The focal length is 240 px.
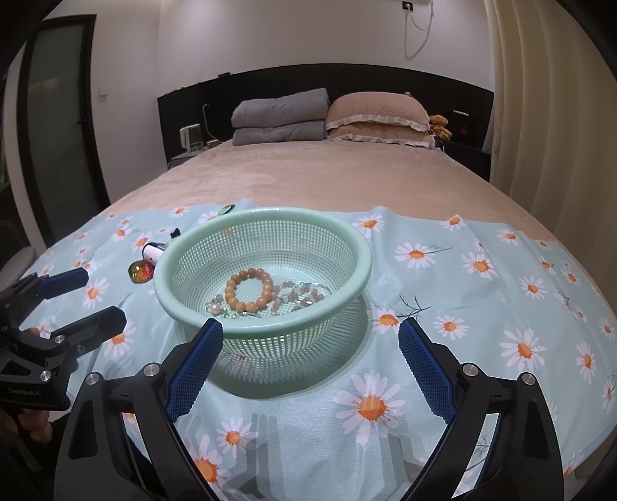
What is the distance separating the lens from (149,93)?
1.49m

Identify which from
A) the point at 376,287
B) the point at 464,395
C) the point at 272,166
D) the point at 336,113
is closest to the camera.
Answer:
the point at 464,395

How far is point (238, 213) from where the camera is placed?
297mm

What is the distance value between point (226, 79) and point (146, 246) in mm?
1919

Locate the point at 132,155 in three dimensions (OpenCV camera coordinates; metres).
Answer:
(-1.571, -0.912, 1.550)

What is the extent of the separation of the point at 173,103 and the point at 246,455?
2551 mm

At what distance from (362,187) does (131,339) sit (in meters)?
0.56

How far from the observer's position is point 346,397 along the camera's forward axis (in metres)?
0.17

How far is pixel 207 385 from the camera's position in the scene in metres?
0.18

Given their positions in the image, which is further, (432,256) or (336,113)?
(336,113)

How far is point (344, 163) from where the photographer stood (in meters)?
0.77

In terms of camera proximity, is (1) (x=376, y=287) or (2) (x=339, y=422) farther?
(1) (x=376, y=287)

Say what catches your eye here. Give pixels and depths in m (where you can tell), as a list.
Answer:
- bed (328, 177): 0.631 m
- orange bead bracelet (249, 285)
- daisy-print cloth (444, 308): 0.242 m

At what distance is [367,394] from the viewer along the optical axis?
17.0 centimetres

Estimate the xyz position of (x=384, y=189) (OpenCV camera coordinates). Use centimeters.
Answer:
(19.0, -17.0, 55.4)

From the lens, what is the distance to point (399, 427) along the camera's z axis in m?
0.14

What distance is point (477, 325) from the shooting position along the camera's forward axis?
0.689 feet

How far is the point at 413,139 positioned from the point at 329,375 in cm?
143.4
